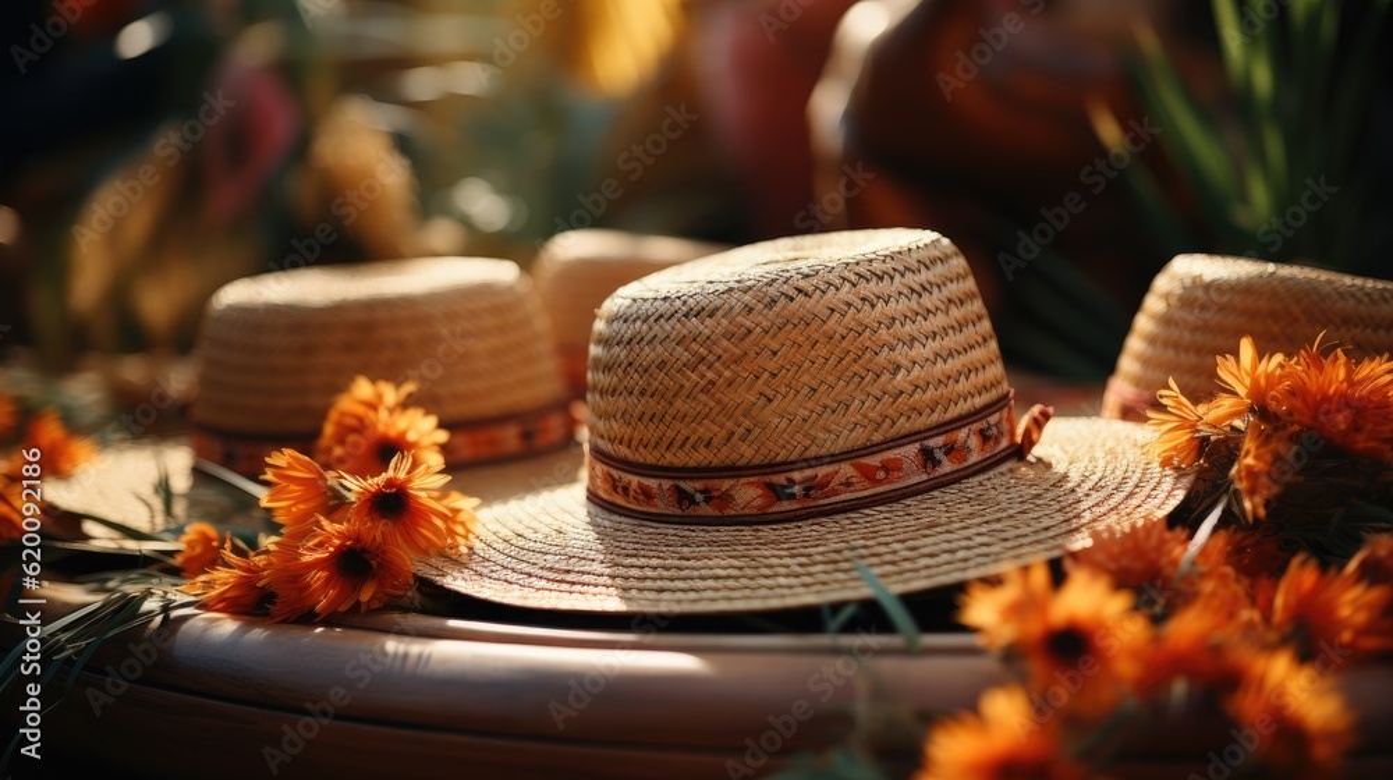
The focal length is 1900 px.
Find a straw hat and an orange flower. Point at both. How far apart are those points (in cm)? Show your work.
Straw hat: pixel (803, 442), depth ≈ 83.6 cm
Orange flower: pixel (1064, 633), depth ≈ 68.5 cm
Offset in the image plane ≈ 10.8 cm
Depth offset = 83.6 - 68.5 = 15.1 cm
Distance = √(offset in the image plane² + depth offset²) = √(10.8² + 15.1²) = 18.6 cm
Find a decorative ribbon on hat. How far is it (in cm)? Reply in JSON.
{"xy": [812, 474], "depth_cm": 84.0}
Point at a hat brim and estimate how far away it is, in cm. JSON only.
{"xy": [823, 546], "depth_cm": 81.4}
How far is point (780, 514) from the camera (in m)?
0.849
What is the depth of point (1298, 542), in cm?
80.9
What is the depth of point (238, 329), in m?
1.124
